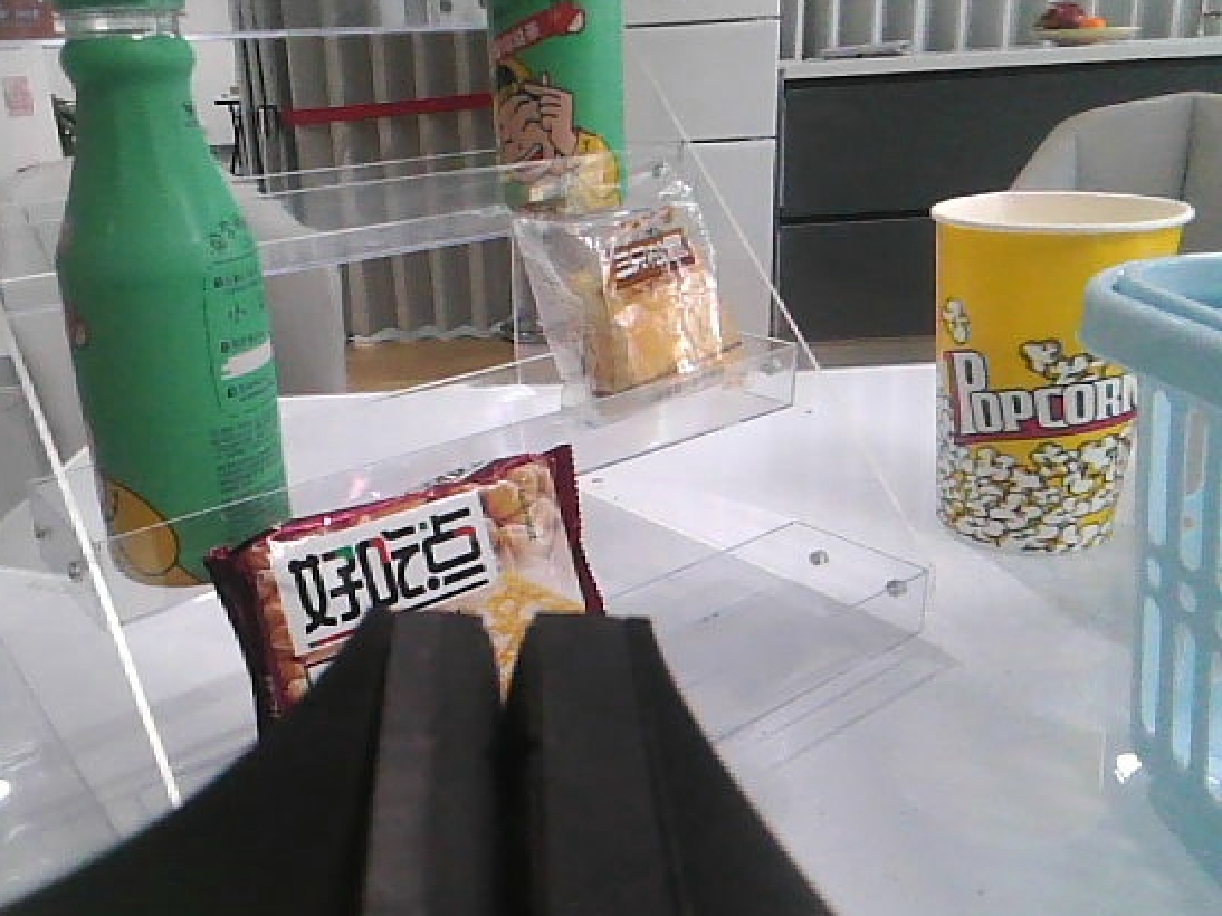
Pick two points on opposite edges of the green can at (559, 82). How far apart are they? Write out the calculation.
True size ≈ 6.0 cm
Opposite edges: (496, 84), (621, 82)
Size in pixels = sqrt((621 - 496)^2 + (84 - 82)^2) = 125 px
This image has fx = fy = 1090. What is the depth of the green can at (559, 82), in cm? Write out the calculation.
Distance from the camera = focal length * true size / size in pixels = 1090 * 6.0 / 125 = 52.3 cm
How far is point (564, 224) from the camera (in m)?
0.50
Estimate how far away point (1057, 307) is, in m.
0.53
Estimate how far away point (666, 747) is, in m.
0.09
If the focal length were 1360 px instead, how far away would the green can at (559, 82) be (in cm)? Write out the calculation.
Distance from the camera = focal length * true size / size in pixels = 1360 * 6.0 / 125 = 65.3 cm
